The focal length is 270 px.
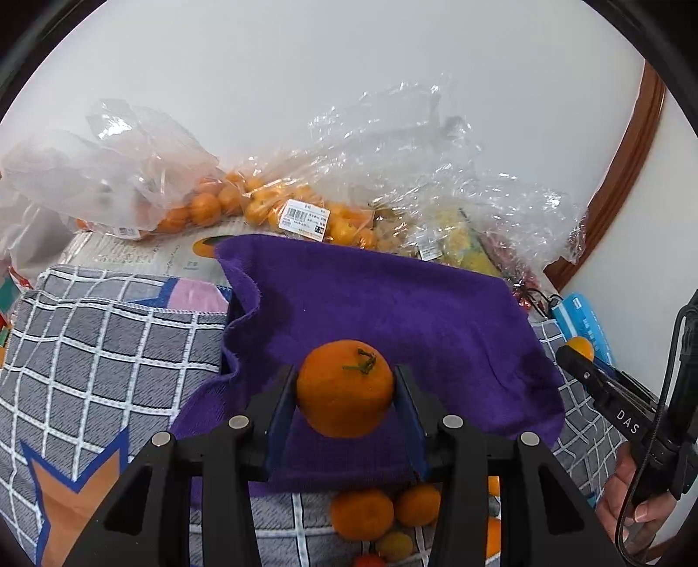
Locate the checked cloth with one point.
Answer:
(109,340)

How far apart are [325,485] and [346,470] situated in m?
0.037

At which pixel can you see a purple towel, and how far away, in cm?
(384, 305), 27.1 cm

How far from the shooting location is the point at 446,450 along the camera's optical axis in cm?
6.7

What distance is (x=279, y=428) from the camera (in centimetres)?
7.9

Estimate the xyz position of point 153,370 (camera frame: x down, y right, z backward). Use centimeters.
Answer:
(5.0, -14.4, -16.0)

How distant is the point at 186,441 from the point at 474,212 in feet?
1.253

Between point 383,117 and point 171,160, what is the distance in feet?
0.730

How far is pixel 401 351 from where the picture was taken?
0.239 metres

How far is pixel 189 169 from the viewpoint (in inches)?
7.62

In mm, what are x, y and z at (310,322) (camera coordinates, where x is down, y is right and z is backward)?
(17, -30, -232)

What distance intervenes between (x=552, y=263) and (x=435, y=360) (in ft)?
1.866

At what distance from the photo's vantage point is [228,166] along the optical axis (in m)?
0.305

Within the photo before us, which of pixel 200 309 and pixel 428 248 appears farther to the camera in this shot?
pixel 428 248

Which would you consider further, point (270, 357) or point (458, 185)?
point (458, 185)

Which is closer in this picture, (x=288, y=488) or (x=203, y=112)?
(x=288, y=488)

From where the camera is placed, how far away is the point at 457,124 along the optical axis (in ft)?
0.991

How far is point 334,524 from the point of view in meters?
0.119

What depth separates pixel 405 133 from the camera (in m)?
0.276
